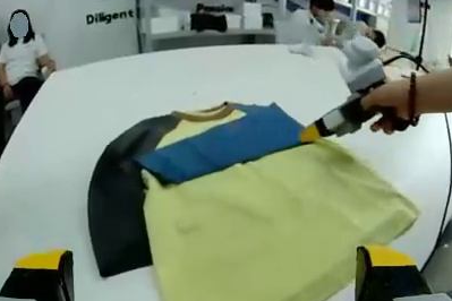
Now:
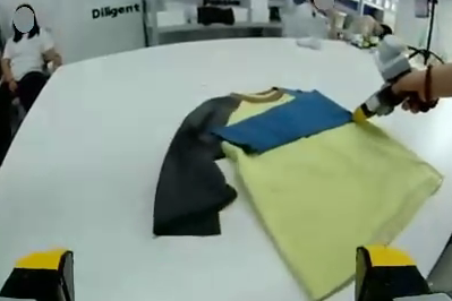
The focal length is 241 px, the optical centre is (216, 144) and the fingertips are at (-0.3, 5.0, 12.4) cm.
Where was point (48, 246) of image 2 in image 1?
[44, 248]
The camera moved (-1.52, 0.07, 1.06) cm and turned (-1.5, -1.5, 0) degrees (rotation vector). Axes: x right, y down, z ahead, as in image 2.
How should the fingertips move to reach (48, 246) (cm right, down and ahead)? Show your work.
Same point in image 1: (44, 248)
Lens distortion: too large to triangulate
Depth by eye ≈ 21.5 cm
Right of the camera ≈ -19.9 cm
Down from the camera ≈ 12.0 cm
From the fingertips = (right, down, depth) - fingertips = (-19.9, 12.0, 21.5) - (-0.3, 5.0, 12.4) = (-19.6, 7.0, 9.1) cm
Would closing now pinch that exact spot? no
